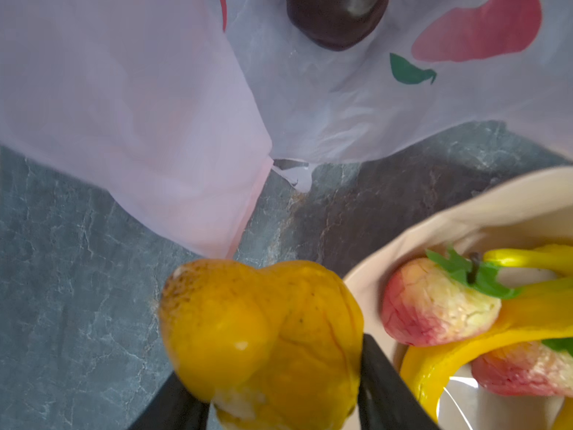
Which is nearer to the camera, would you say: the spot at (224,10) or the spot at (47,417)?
The spot at (224,10).
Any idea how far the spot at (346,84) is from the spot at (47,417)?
Approx. 17.8 inches.
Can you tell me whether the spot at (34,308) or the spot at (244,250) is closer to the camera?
The spot at (244,250).
